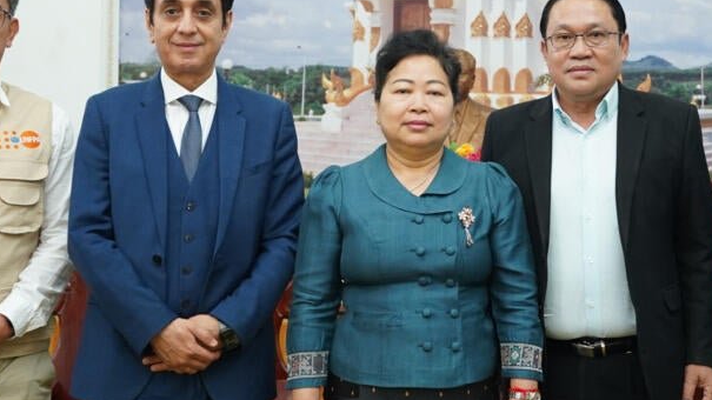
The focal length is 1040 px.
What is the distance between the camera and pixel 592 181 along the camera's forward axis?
7.52ft

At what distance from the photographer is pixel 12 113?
2.59 m

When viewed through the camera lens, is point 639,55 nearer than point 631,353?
No

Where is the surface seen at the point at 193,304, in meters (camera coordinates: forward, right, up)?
(2.27, -0.33, -0.21)

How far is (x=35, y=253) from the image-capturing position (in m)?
2.57

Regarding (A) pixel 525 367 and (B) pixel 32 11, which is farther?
(B) pixel 32 11

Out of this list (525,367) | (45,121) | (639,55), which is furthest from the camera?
(639,55)

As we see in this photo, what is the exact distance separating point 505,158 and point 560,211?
179mm

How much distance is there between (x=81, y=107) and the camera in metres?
4.23

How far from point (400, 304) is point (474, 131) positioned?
2027mm

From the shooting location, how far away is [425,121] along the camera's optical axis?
6.97ft

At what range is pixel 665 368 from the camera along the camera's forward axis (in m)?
2.20

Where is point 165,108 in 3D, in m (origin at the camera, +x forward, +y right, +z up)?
(2.36, -0.42, 0.20)

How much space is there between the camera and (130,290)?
87.5 inches

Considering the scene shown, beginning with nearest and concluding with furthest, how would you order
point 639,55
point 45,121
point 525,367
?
1. point 525,367
2. point 45,121
3. point 639,55

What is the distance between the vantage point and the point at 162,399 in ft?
7.43

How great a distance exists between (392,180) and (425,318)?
29 cm

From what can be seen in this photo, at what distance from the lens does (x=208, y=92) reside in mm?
2376

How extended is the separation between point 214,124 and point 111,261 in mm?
364

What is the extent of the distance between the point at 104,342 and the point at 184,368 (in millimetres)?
194

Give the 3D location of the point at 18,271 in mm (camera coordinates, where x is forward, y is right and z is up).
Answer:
(2549, -772, -158)

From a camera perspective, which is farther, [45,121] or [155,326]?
[45,121]

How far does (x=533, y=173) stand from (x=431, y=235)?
35cm
